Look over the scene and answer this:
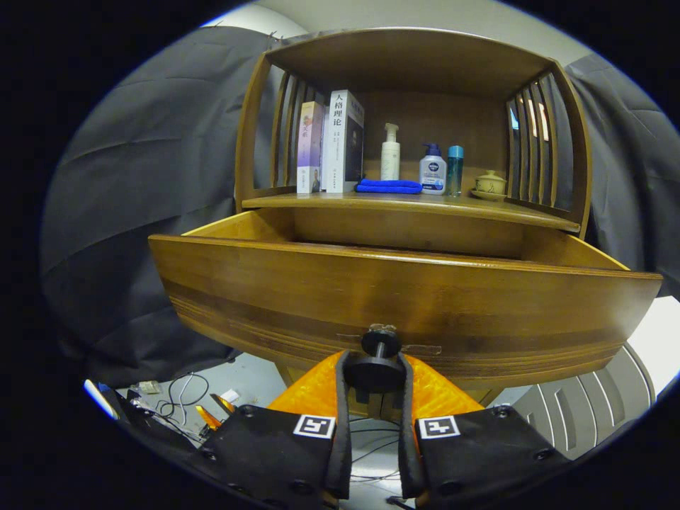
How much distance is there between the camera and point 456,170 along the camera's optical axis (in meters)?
0.472

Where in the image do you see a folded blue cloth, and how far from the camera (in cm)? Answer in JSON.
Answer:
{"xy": [387, 185], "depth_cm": 47.9}

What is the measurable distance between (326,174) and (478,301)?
445 mm

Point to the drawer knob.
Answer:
[377, 362]

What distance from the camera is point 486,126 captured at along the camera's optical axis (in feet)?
1.521

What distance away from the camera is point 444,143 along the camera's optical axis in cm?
52.7

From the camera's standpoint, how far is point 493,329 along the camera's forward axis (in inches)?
4.74

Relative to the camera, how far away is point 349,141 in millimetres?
455

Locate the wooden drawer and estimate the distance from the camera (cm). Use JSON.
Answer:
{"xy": [409, 297], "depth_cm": 13.1}

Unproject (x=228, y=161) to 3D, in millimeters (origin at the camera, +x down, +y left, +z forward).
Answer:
(-447, 488, 827)

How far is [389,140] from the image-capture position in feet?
1.625

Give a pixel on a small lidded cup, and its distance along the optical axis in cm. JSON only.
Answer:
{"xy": [490, 184], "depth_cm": 44.7}

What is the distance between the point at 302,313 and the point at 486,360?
5.64 inches

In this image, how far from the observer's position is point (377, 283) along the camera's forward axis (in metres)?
0.134

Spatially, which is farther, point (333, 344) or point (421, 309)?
point (333, 344)

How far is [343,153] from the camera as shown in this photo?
447 mm

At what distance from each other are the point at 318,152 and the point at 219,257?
0.389 m

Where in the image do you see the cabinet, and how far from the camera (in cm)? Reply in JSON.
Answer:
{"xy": [417, 92], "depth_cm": 48.5}

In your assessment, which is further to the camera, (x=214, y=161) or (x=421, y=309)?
(x=214, y=161)

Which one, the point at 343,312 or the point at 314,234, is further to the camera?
the point at 314,234

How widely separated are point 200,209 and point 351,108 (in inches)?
27.79

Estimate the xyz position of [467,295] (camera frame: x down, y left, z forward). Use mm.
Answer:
(27, -74, 118)
